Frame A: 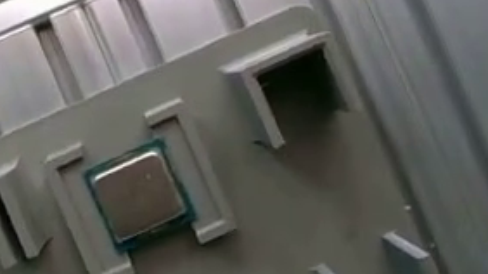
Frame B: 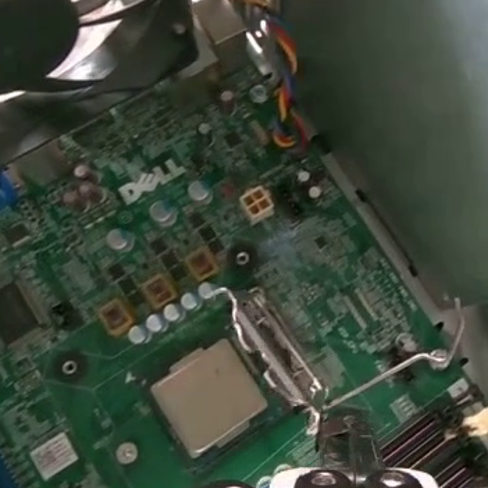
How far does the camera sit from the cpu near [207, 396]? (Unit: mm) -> Approx. 200 millimeters
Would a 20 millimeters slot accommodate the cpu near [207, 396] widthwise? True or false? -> False
